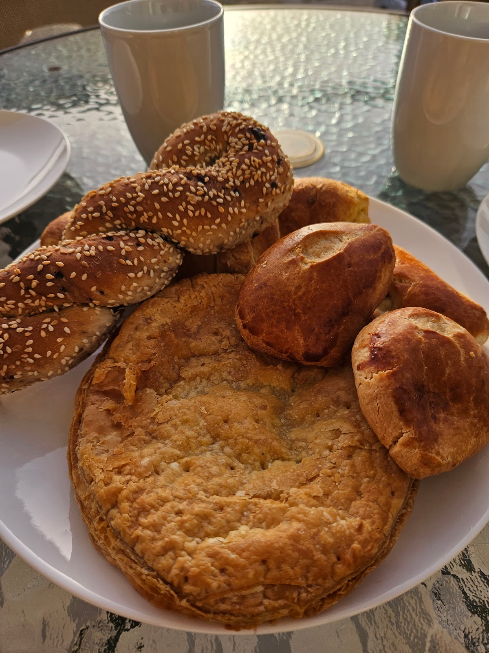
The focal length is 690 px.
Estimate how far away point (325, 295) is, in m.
0.29
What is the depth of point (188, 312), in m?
0.32
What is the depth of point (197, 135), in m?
0.34
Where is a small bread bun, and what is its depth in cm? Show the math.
Position in the image: (316, 291)
Endpoints: (247, 345), (387, 234)
Apparent size = √((387 − 247)² + (345 − 234)²) = 179 px
Physical size ≈ 7.5 cm
Depth = focal length × physical size ÷ apparent size = 690 × 7.5 ÷ 179 = 28.9 cm
